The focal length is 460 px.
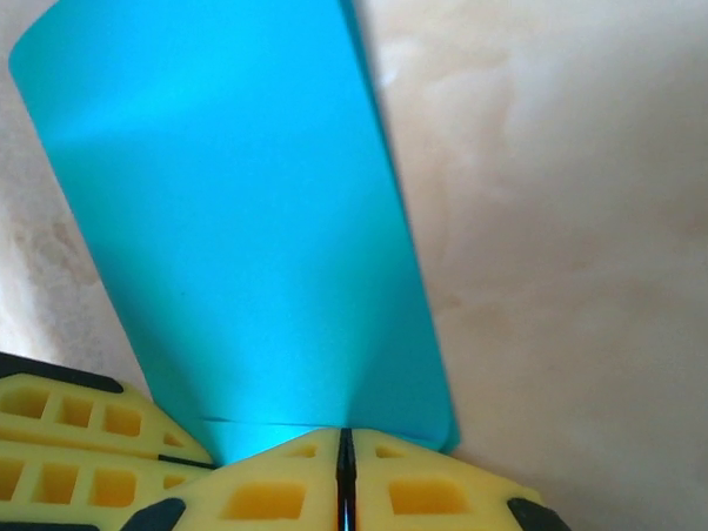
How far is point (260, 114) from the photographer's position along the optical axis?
8.4 centimetres

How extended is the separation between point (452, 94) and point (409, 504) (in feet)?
0.203

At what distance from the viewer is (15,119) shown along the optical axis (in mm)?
144

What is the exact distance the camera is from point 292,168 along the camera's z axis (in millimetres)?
83

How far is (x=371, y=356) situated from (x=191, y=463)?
0.072 meters

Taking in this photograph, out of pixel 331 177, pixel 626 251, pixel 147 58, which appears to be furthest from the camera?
pixel 147 58

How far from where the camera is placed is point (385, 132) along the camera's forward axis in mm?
72

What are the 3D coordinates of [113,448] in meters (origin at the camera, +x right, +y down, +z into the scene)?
(-0.061, 0.046, 0.114)

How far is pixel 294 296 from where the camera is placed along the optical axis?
9.1 centimetres

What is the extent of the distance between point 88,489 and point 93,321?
6.5 cm

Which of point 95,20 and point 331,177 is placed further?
point 95,20

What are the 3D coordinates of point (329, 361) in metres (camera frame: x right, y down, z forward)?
(-0.005, 0.019, 0.091)

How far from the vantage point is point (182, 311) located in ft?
0.382

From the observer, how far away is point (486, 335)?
0.233ft

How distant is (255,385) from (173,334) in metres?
0.031

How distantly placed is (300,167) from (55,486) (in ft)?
0.302

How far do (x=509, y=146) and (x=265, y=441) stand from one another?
0.087 metres

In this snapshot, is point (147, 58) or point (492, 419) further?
point (147, 58)

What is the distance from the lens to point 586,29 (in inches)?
2.13

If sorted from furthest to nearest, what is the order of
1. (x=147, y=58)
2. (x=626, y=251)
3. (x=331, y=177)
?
(x=147, y=58), (x=331, y=177), (x=626, y=251)

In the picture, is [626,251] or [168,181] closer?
[626,251]

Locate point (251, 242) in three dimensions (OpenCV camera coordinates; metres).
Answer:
(-0.021, -0.005, 0.094)

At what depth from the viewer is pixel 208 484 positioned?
2.63 inches
